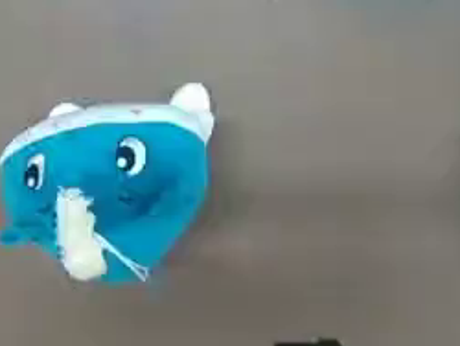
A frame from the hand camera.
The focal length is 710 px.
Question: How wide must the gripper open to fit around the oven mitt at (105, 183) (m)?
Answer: 0.134

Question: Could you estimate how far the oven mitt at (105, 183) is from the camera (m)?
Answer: 0.426

